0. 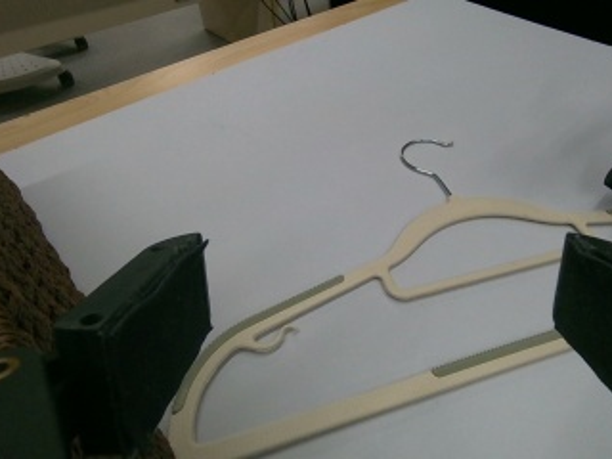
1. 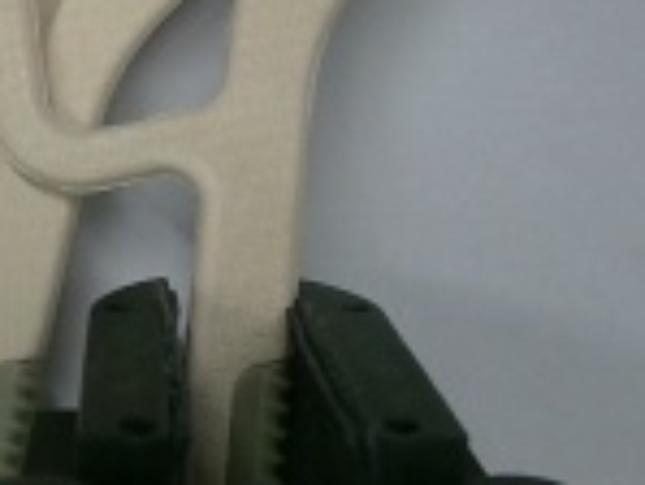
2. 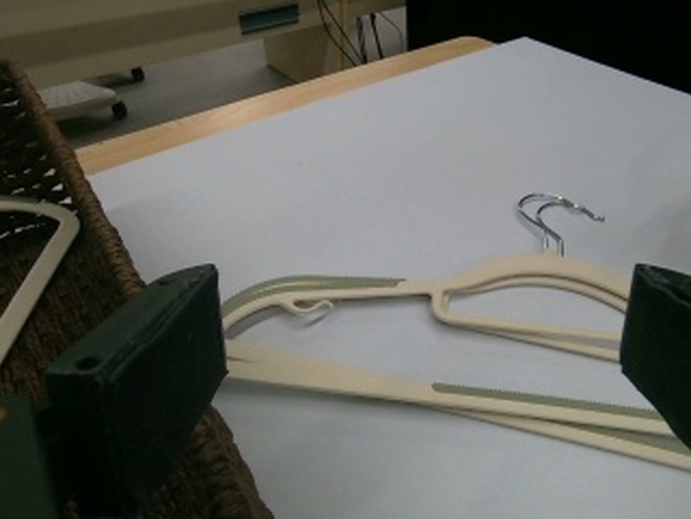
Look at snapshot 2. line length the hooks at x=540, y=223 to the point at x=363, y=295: 15.6 centimetres.
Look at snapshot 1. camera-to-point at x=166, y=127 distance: 9.2 centimetres.
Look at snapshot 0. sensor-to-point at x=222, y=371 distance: 22.8 centimetres.
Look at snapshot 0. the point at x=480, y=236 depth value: 28.2 centimetres.
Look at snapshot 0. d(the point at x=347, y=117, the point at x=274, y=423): 28.1 centimetres.
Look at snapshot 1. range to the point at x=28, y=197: 10.9 centimetres.
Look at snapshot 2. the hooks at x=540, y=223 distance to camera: 35.2 centimetres.
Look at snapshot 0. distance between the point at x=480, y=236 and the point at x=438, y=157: 9.1 centimetres.
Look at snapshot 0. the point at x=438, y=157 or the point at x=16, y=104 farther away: The point at x=16, y=104.
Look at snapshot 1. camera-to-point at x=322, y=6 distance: 9.7 centimetres.
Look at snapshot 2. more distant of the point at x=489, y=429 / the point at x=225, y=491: The point at x=489, y=429.
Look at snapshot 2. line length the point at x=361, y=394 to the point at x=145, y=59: 141.7 centimetres.
